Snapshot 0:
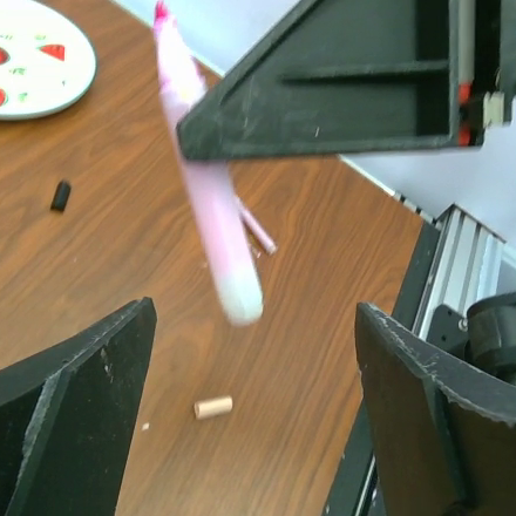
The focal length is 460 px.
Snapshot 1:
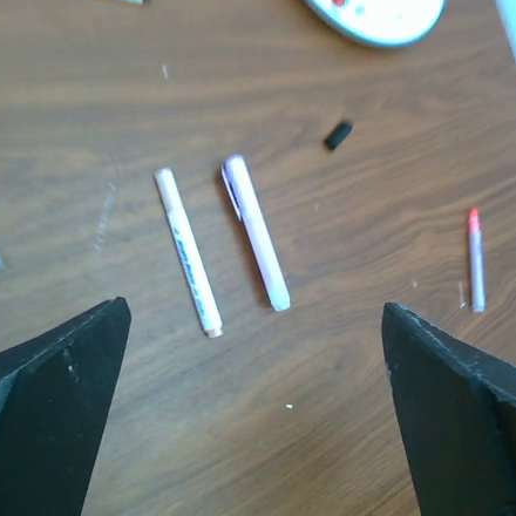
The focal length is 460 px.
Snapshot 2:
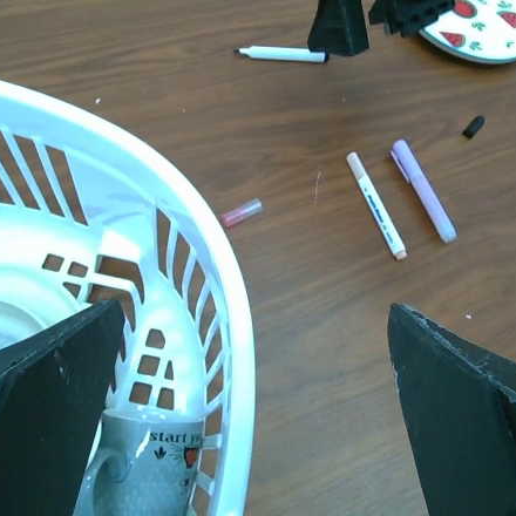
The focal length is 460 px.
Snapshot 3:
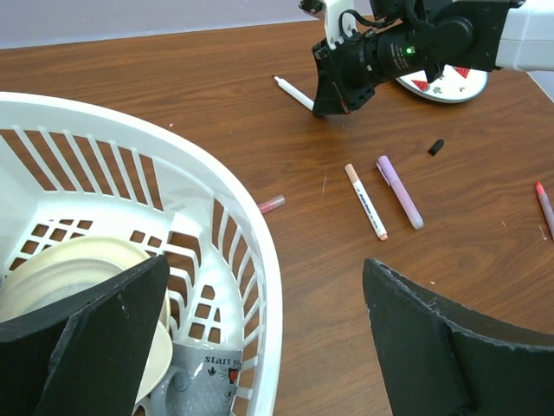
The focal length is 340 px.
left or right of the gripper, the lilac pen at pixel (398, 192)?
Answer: Right
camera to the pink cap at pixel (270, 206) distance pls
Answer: 17.7 in
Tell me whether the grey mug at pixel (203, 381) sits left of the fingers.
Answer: Yes
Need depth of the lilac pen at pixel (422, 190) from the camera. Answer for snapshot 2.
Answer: 18.2 in
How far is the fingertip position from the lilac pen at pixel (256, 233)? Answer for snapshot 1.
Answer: 7.5 in
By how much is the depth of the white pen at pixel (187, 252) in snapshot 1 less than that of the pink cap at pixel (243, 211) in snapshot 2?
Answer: 4.4 in
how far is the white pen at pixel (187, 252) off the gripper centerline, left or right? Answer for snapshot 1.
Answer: 2.2 in to the left
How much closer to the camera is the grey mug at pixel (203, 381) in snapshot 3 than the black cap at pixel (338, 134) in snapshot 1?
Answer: 4.6 in
